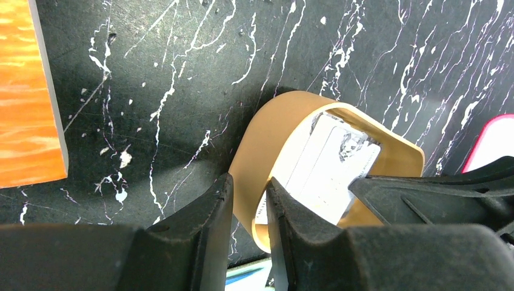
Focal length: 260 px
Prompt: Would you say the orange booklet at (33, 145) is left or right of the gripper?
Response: left

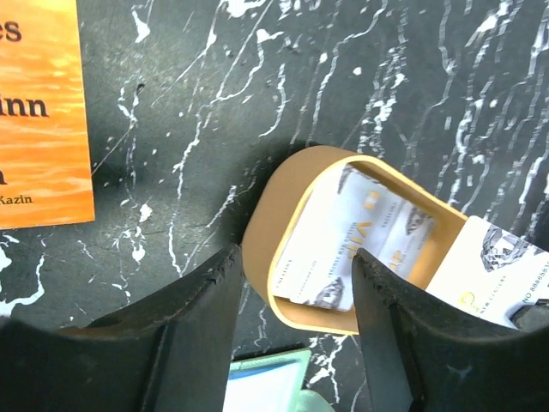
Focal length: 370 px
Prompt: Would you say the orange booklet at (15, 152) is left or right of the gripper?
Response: left

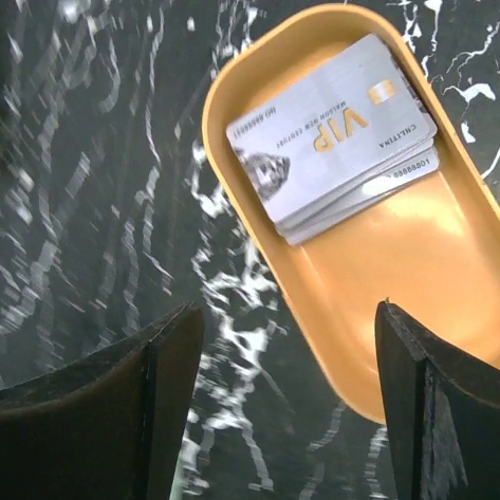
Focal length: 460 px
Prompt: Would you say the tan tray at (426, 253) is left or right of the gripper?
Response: right

